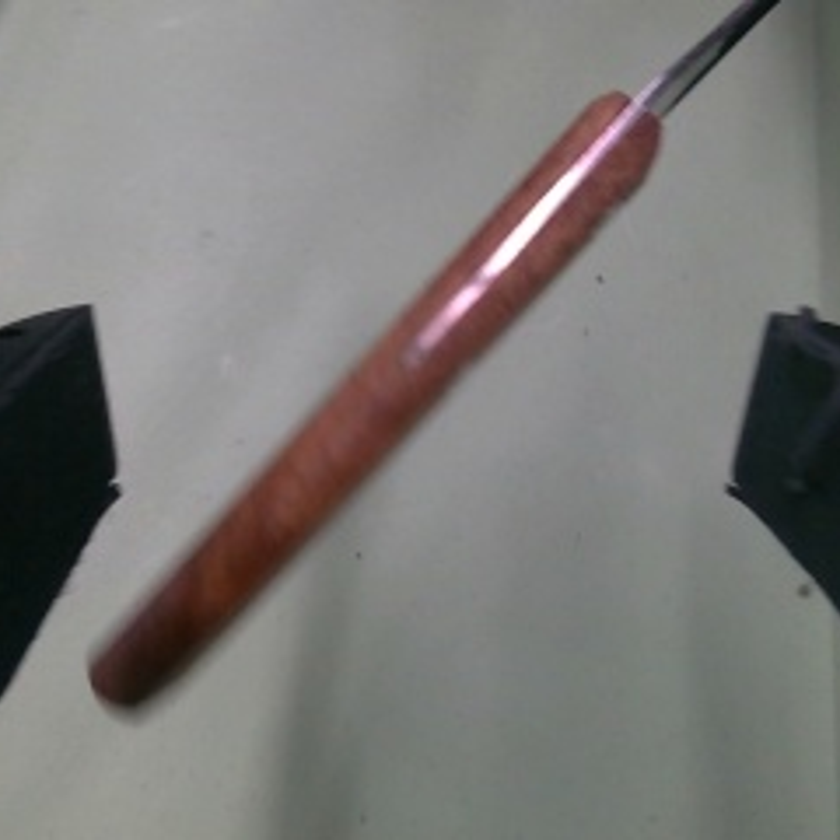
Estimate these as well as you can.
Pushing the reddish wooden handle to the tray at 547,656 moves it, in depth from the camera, farther
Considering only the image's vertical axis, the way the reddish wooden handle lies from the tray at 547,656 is up.
